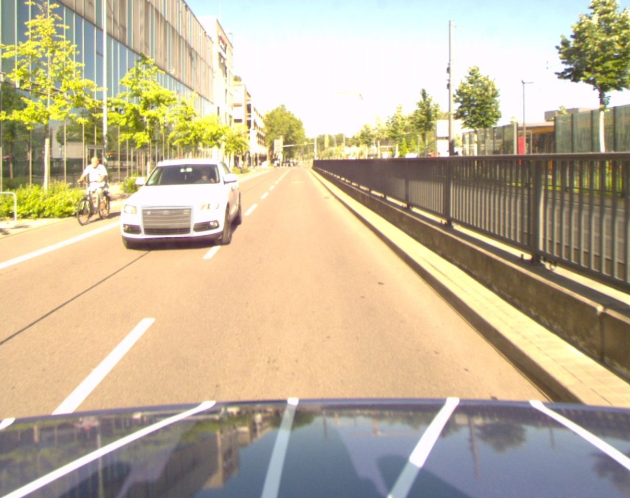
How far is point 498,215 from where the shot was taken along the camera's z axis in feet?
16.7

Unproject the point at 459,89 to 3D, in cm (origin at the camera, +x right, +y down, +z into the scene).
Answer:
(749, -835, 2408)

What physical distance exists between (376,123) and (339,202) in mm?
38775

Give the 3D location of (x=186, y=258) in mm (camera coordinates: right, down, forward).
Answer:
(-2284, 133, 8382)

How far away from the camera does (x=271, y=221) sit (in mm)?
12757

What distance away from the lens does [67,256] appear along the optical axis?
8690 millimetres

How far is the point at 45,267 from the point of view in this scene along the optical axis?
7.99m

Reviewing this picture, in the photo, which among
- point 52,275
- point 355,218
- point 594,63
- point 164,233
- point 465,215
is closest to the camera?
point 465,215

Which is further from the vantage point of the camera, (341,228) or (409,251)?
(341,228)

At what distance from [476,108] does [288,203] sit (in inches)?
467

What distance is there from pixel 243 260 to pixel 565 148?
51.2 feet

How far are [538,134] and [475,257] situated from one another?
85.1ft

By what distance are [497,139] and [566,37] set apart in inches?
414

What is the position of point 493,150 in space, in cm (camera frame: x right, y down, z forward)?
(943, -530, 2511)

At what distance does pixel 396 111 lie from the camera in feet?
140

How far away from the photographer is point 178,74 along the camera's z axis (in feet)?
136

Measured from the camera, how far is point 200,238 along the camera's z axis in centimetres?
800

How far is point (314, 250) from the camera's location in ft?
28.6

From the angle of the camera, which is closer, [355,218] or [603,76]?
[355,218]

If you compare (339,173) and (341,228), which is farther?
(339,173)

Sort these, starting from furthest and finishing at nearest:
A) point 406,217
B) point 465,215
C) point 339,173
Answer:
point 339,173, point 406,217, point 465,215

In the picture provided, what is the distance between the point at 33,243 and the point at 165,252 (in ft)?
12.6

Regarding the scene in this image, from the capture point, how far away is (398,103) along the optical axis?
1693 inches
